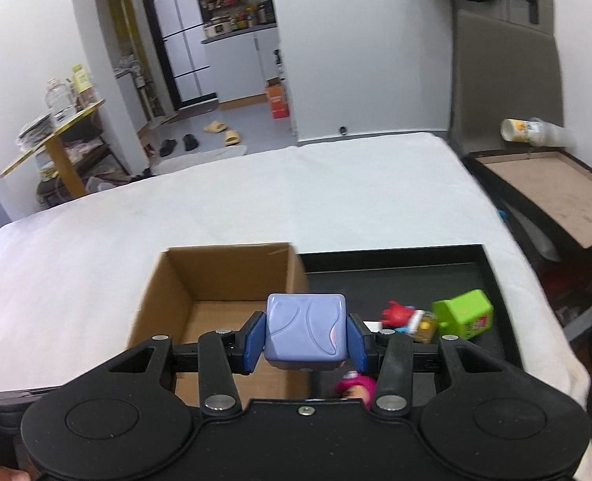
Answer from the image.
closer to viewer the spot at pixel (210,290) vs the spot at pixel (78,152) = The spot at pixel (210,290).
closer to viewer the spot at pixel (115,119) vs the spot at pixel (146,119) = The spot at pixel (115,119).
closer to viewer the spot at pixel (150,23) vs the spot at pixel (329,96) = The spot at pixel (329,96).
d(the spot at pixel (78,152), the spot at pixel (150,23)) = 6.8 feet.
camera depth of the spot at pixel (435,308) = 0.9 feet.
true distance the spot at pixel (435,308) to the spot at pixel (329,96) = 4.6 feet.
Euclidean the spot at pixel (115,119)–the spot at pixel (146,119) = 4.8 feet.
